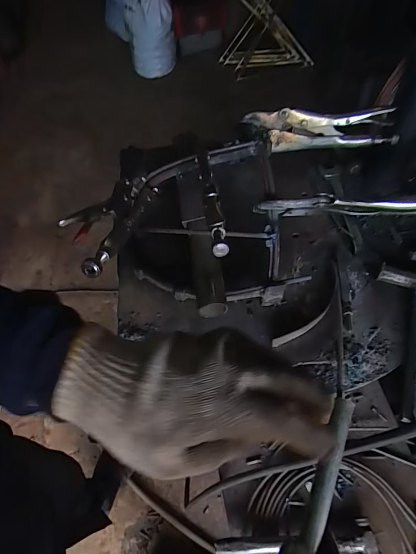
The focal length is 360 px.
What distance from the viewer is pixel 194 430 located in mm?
216

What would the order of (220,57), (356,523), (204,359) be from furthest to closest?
1. (220,57)
2. (356,523)
3. (204,359)

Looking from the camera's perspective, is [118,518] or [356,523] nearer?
[356,523]

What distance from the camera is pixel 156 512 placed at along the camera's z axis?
3.361ft

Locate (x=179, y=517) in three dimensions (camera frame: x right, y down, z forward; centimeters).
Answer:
(-8.0, 67.4, 101.1)

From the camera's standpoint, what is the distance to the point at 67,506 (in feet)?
3.088

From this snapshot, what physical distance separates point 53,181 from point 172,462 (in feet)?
6.000

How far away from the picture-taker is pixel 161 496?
104.0 centimetres

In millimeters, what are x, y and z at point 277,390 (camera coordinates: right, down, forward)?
(46, 75, 238)

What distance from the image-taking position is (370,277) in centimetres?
46.1

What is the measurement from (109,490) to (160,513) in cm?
17.2

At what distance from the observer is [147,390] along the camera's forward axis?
0.220m

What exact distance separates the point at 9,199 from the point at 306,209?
171.6cm

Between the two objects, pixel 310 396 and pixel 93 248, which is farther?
pixel 93 248

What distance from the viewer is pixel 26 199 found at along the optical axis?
172.8 centimetres

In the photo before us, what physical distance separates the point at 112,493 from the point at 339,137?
1005mm

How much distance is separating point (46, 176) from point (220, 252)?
1.772 metres

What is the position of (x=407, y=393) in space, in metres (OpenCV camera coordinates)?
(0.211, 0.123, 0.381)

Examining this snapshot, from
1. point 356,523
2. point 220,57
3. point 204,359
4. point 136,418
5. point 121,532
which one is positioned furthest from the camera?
point 220,57

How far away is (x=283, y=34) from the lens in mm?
2384

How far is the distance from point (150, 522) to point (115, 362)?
3.321 feet

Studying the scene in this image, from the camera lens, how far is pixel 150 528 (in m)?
1.007

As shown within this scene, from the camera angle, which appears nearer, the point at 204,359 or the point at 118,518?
the point at 204,359
